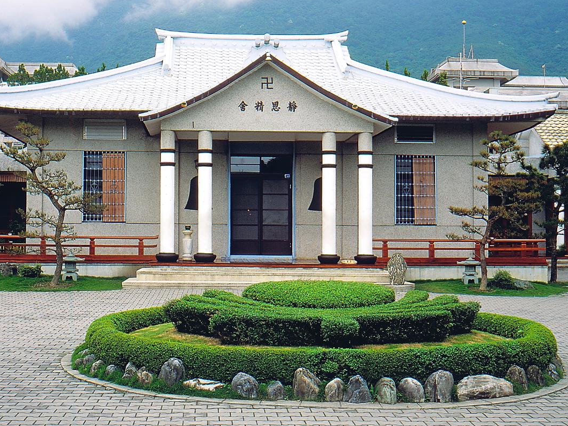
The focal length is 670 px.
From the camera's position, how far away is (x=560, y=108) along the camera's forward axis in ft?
100

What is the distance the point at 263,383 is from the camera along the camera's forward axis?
23.5ft

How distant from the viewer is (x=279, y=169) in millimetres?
19739

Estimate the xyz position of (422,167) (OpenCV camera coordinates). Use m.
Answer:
(4.05, -1.34, 19.56)

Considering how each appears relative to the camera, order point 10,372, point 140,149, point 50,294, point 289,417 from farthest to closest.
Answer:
point 140,149, point 50,294, point 10,372, point 289,417

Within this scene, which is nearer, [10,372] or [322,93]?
[10,372]

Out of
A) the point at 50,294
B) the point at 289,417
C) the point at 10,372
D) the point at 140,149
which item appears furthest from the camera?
the point at 140,149

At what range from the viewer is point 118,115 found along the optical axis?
18.0 metres

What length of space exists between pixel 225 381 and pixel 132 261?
1118cm

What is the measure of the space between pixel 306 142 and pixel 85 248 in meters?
7.05

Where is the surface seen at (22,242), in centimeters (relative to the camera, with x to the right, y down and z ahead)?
(-798, 89, 2012)

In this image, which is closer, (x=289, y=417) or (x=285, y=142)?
(x=289, y=417)

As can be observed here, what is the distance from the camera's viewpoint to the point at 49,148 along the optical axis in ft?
61.1

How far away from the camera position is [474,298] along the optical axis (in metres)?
15.4

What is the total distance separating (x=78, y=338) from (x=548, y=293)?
11.7m

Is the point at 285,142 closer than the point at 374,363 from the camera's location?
No

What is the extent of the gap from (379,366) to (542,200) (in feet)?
40.8

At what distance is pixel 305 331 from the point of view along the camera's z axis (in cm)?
784

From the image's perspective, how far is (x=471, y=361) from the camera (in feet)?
24.3

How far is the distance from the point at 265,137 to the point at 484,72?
33.3 m

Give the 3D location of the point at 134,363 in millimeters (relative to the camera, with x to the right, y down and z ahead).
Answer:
(-1715, 1724, 7598)

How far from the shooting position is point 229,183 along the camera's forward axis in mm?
19414

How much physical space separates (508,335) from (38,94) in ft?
48.4
